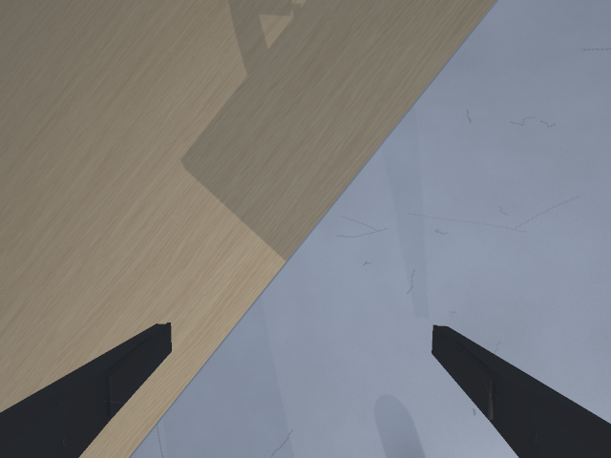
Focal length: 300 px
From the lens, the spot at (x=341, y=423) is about 140 millimeters away.
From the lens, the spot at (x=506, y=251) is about 135 millimeters away.
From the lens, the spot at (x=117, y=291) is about 1176 millimeters away.
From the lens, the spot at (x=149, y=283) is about 1131 millimeters away.
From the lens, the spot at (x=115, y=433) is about 1009 millimeters away.
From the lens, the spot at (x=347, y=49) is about 1099 millimeters away.
